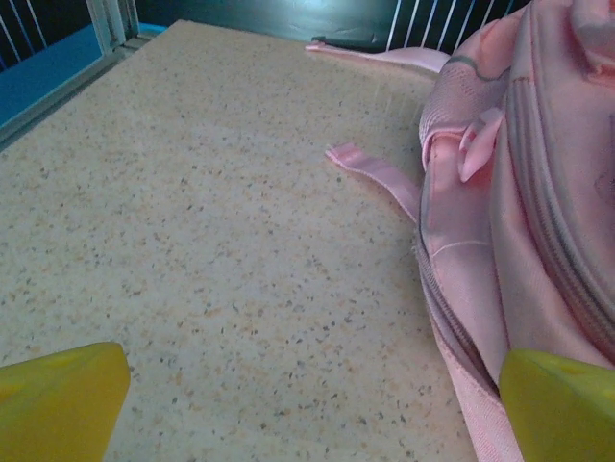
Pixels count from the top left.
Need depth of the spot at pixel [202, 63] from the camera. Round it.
0.37 m
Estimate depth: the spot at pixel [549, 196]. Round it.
0.14 m
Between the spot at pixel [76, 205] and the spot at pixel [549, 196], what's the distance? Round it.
0.24 m
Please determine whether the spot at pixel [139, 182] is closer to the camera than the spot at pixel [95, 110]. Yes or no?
yes
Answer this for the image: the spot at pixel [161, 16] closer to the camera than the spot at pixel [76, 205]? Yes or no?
no
